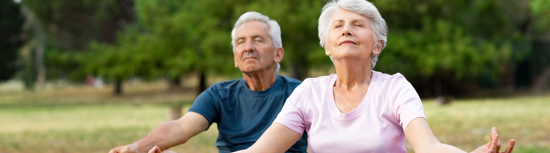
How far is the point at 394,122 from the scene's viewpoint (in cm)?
182

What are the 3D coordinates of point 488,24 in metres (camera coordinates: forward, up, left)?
(20.38, 2.07, -8.49)

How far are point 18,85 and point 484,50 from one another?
4885 centimetres

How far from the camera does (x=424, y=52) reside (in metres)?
18.5

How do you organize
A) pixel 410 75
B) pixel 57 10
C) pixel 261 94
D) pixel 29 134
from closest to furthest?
pixel 261 94
pixel 29 134
pixel 410 75
pixel 57 10

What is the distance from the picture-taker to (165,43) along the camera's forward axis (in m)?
21.3

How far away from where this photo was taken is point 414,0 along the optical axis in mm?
18422

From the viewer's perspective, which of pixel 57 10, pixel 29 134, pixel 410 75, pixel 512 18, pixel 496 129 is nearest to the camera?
pixel 496 129

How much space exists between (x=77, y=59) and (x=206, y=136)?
65.4 feet

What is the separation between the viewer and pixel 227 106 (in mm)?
2969

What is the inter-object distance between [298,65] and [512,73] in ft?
33.2

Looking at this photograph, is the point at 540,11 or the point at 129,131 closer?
the point at 129,131

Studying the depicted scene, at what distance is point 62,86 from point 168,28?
2047cm

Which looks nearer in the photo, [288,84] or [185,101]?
[288,84]

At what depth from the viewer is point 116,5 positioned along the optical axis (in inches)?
1194

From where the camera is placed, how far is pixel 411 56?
61.0 ft

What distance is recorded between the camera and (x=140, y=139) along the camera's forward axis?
2.38 m

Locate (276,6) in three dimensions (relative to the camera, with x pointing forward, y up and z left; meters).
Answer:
(17.38, 2.36, -0.04)

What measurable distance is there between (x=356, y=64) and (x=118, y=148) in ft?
3.49

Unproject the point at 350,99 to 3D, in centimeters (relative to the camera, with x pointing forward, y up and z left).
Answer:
(190, -9, -28)

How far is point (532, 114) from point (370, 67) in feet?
33.1

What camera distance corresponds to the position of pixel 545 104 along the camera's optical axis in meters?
13.8
